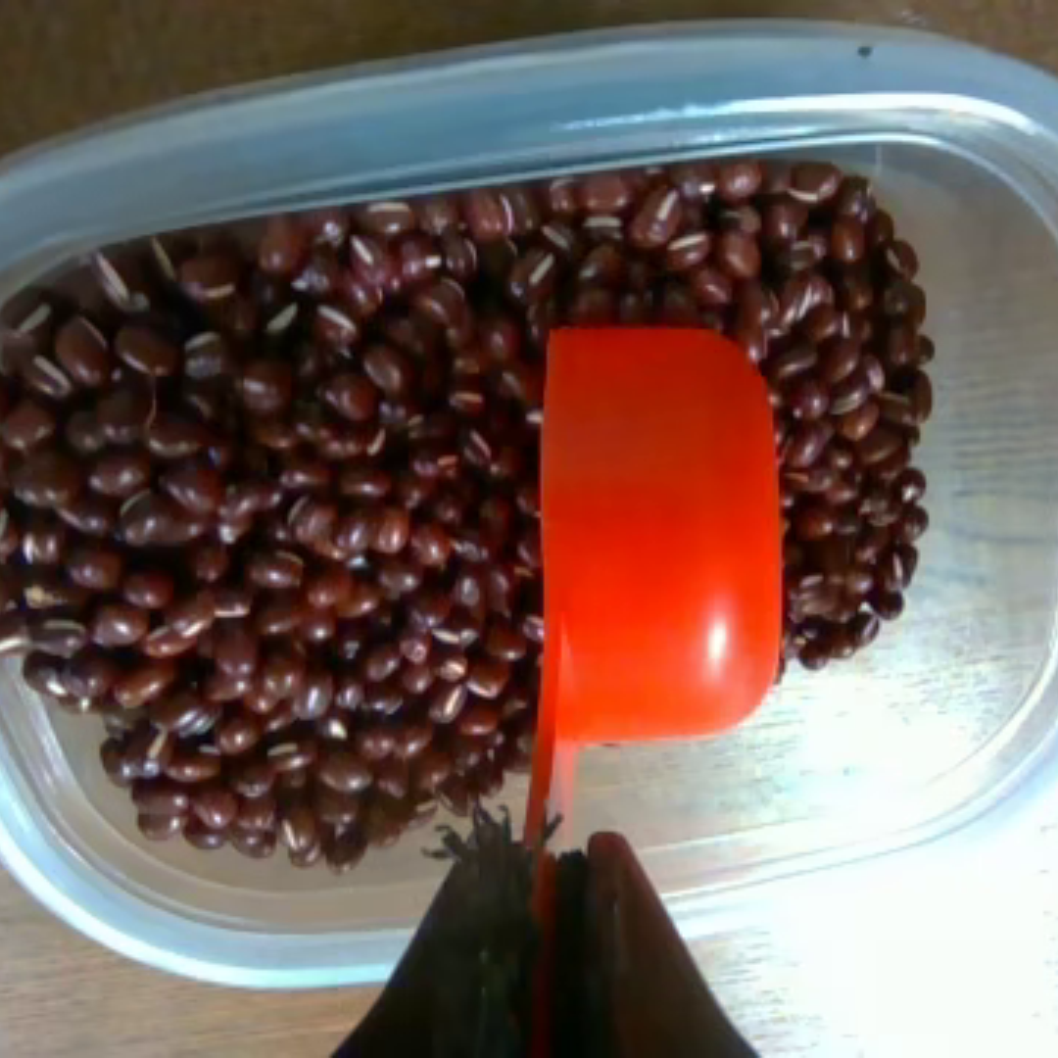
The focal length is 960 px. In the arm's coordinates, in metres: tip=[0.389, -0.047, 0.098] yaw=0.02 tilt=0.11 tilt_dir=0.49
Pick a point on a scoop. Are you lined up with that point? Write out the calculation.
Scoop: at (662, 504)
Going straight down, the gripper lands at: (532, 647)
Offset right in the picture: about 0.014 m
Offset up in the picture: about 0.030 m
Picture right, in the arm's axes = (cos(yaw), sin(yaw)) = (cos(0.02), sin(0.02)) = (1.000, 0.020)
Picture up, in the arm's axes = (-sin(yaw), cos(yaw)) = (-0.020, 1.000)
Move = offset right * picture right + offset up * picture up = 0.014 * (1.000, 0.020) + 0.030 * (-0.020, 1.000) = (0.013, 0.030) m
New position = tip + move = (0.389, -0.047) + (0.013, 0.030) = (0.402, -0.017) m
Distance to move = sqrt(0.013^2 + 0.030^2) = 0.033 m
Lined up (within 0.02 m)? 0.033 >= 0.02, so no
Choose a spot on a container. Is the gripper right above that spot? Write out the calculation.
Container: at (909, 750)
Going straight down, the gripper lands at: (532, 647)
Offset right in the picture: about 0.093 m
Offset up in the picture: about -0.065 m
Picture right, in the arm's axes = (cos(yaw), sin(yaw)) = (cos(0.02), sin(0.02)) = (1.000, 0.020)
Picture up, in the arm's axes = (-sin(yaw), cos(yaw)) = (-0.020, 1.000)
Move = offset right * picture right + offset up * picture up = 0.093 * (1.000, 0.020) + (-0.065) * (-0.020, 1.000) = (0.094, -0.063) m
New position = tip + move = (0.389, -0.047) + (0.094, -0.063) = (0.483, -0.110) m
Distance to move = sqrt(0.094^2 + (-0.063)^2) = 0.113 m
Lined up (within 0.02 m)? 0.113 >= 0.02, so no
